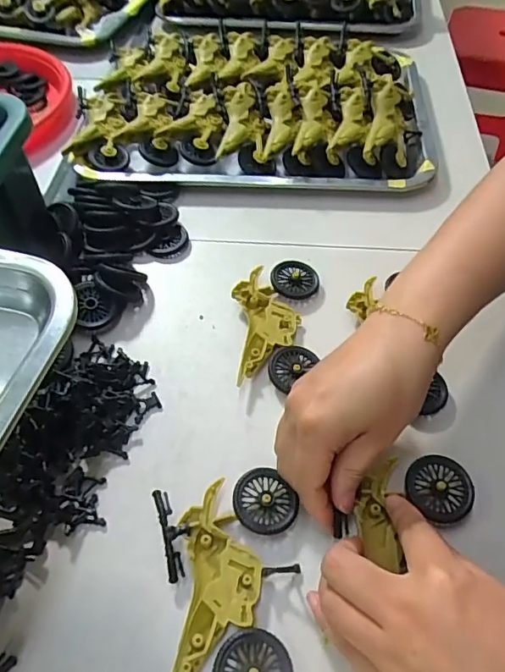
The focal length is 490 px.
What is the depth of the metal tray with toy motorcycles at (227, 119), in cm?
51.6
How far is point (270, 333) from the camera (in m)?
0.361
